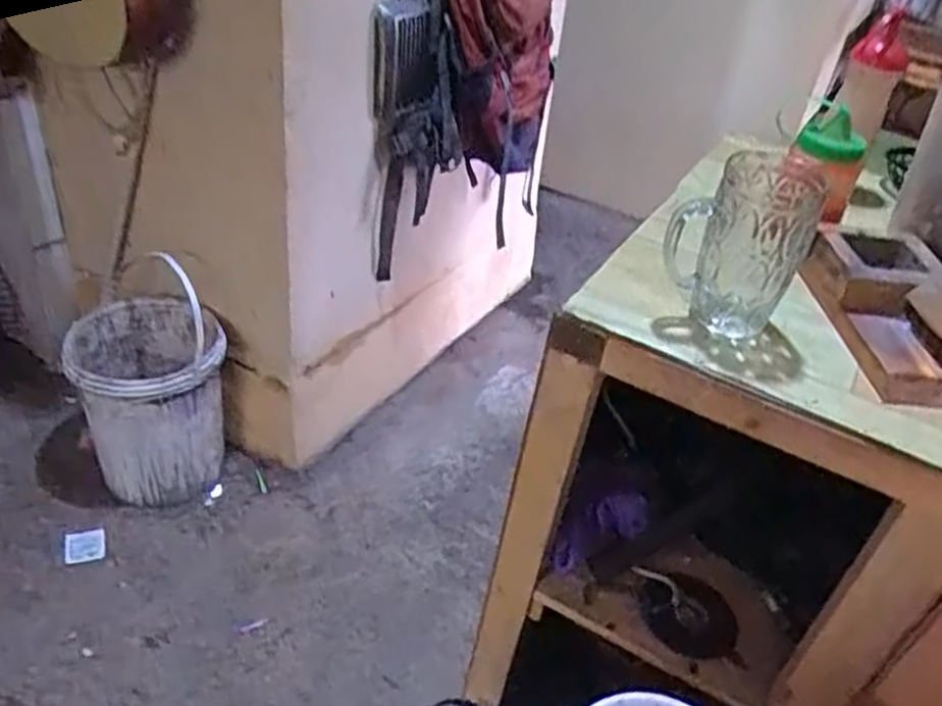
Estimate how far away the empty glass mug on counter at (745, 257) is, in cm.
61.8
